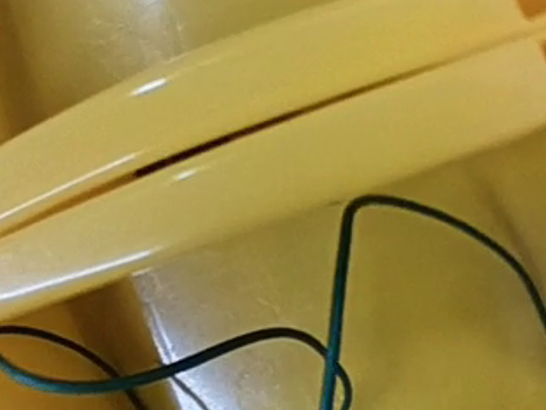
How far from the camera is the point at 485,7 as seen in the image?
5.8 centimetres

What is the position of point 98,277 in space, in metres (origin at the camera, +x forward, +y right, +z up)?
(0.069, -0.021, -0.008)

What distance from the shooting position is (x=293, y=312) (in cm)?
14.6

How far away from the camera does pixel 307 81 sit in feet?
0.206

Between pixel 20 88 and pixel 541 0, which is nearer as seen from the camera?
pixel 541 0

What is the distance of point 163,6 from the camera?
146 mm

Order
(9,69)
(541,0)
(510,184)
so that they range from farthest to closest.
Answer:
(9,69)
(510,184)
(541,0)

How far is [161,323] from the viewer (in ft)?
0.503

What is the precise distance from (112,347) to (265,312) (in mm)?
44

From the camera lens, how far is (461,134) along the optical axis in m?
0.059

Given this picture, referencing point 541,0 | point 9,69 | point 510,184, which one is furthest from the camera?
point 9,69

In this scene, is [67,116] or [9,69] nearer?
[67,116]

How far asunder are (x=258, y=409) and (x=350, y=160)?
10.7 cm

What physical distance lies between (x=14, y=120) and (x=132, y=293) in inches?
2.28

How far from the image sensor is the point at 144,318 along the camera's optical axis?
0.154 metres

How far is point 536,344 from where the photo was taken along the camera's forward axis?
0.133 metres

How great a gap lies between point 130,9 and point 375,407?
11.9 cm

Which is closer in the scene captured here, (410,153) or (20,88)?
(410,153)

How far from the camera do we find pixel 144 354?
0.508 ft

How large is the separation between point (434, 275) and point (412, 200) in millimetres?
19

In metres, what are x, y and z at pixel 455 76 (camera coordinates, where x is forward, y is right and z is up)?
(0.059, 0.019, 0.013)

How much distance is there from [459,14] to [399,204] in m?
0.082

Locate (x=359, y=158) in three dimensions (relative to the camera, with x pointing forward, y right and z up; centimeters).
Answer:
(6.1, 0.9, 0.5)
